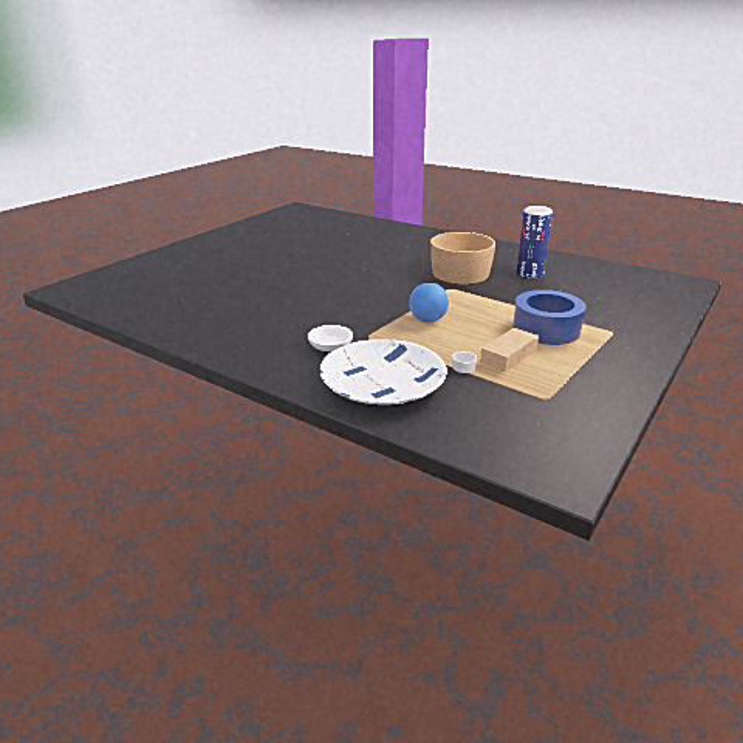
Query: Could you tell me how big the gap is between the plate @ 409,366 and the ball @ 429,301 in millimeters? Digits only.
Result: 93
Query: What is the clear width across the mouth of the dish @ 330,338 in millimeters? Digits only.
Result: 65
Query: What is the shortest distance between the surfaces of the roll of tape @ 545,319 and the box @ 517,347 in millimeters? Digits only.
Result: 21
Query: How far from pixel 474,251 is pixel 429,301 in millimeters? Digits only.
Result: 223
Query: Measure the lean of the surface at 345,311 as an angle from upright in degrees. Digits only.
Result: 90
